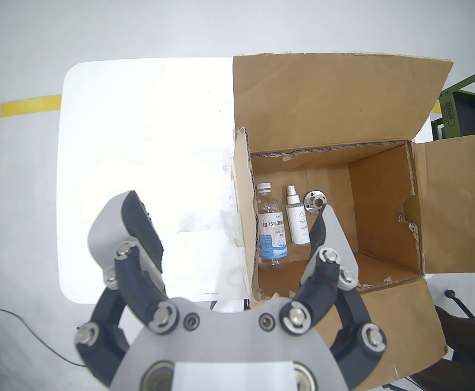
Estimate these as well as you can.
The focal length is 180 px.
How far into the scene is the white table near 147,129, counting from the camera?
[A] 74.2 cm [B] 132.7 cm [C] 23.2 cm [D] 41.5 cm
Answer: D
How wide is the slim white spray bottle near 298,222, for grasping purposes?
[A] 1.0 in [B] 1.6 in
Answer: B
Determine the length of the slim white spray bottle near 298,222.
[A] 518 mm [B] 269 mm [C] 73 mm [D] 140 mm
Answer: D
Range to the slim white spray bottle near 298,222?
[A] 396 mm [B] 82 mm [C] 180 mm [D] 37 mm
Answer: A
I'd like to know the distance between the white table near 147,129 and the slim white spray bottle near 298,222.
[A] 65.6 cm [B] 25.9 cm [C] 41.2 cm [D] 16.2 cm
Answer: C
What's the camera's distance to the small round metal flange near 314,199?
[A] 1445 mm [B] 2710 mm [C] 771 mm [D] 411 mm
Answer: D
